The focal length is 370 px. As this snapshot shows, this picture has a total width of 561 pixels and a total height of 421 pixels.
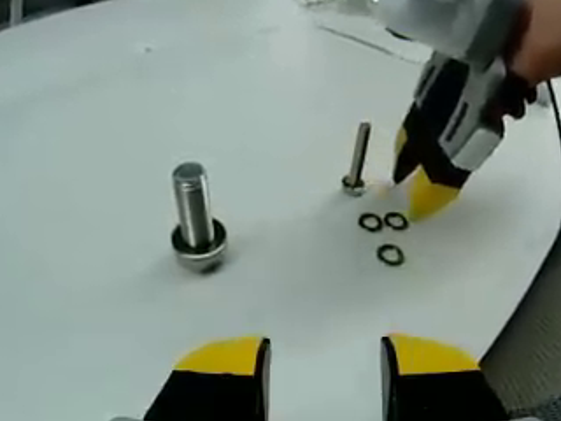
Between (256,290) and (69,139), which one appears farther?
(69,139)

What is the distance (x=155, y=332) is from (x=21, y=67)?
22.69 inches

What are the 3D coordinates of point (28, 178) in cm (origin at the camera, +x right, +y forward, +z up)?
(-23.6, 28.9, 2.3)

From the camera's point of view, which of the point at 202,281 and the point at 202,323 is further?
the point at 202,281

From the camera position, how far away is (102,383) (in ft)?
0.558

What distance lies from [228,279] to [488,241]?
0.196 meters

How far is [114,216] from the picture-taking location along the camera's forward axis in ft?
0.862

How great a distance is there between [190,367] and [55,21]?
99.8cm

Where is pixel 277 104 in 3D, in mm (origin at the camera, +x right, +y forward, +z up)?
(-4, 404, 118)

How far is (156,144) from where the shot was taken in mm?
335

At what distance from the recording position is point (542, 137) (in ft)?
1.291

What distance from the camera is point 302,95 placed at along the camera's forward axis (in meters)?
0.423

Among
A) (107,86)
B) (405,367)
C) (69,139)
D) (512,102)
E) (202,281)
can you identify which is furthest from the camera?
(107,86)

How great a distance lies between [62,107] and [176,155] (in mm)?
199

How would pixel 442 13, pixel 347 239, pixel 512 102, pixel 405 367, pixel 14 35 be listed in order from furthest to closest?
pixel 14 35
pixel 347 239
pixel 512 102
pixel 442 13
pixel 405 367

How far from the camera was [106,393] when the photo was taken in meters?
0.166

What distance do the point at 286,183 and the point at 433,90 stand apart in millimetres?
136

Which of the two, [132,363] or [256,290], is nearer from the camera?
[132,363]

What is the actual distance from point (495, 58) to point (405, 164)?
0.416 ft

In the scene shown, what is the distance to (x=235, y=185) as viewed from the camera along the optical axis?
29.6 centimetres

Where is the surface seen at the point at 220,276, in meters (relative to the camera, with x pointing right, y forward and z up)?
(-0.038, 0.230, -0.041)

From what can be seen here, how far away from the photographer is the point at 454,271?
236 mm

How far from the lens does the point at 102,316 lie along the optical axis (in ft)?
0.659
